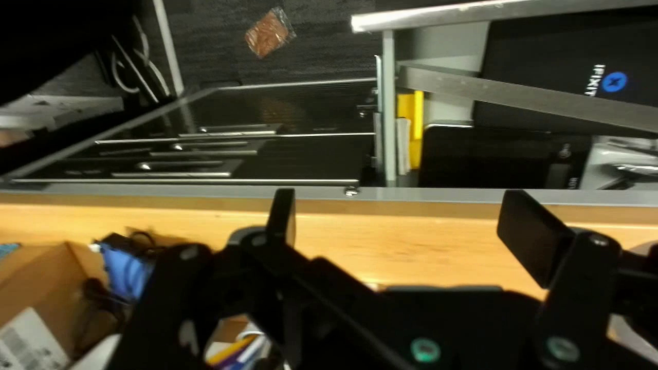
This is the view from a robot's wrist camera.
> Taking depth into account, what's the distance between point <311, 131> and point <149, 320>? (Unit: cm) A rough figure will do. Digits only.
66
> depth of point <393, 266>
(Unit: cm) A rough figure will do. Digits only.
46
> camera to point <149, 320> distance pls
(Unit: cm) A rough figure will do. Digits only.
8
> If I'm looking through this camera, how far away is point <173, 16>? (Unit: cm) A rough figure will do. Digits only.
132
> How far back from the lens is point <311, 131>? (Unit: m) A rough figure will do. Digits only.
0.72
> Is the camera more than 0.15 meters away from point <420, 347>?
nope
